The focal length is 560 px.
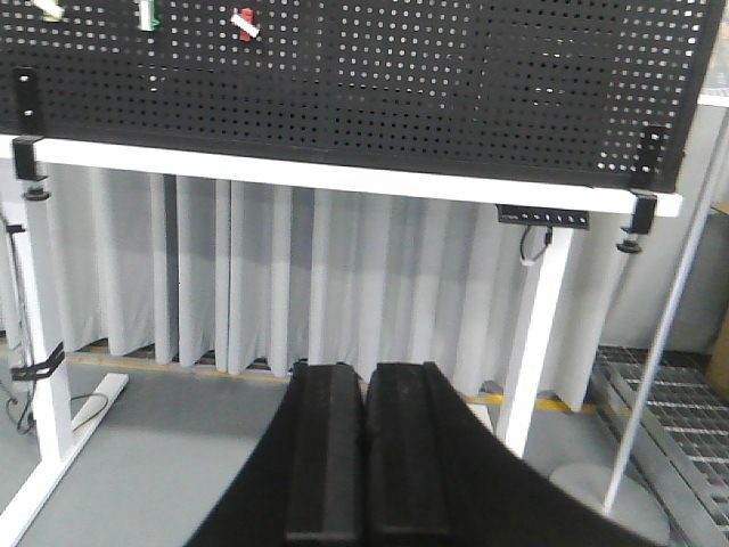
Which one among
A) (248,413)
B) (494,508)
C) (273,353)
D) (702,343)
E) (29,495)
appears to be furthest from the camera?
(702,343)

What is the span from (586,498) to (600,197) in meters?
0.86

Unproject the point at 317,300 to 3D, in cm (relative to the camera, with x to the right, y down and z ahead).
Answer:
(-13.6, 12.9, 163.8)

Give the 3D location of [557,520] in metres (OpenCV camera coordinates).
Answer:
(0.022, 0.030, 0.065)

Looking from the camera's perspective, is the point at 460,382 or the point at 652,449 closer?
the point at 652,449

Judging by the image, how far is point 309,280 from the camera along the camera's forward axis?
65.30 inches

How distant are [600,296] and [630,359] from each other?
1.069 feet

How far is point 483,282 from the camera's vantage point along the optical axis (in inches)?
63.79

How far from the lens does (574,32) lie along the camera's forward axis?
74.5 centimetres

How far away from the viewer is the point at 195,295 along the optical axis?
5.478 feet

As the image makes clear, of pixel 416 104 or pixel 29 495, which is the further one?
pixel 29 495

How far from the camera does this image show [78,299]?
1.74 metres

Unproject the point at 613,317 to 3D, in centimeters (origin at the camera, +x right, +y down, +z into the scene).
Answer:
(80.3, 19.7, 182.8)

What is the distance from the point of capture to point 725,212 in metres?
1.64

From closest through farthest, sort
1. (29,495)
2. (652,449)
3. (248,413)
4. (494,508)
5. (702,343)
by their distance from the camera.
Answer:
1. (494,508)
2. (29,495)
3. (652,449)
4. (248,413)
5. (702,343)

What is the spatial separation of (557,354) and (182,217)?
1.19 metres

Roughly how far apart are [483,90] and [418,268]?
2.953 ft

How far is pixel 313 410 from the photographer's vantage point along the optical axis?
0.10m

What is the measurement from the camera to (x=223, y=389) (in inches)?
66.75

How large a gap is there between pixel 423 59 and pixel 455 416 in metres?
0.72

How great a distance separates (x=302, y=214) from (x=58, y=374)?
0.71 meters

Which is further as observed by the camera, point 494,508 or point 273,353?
point 273,353

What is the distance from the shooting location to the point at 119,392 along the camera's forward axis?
63.87 inches
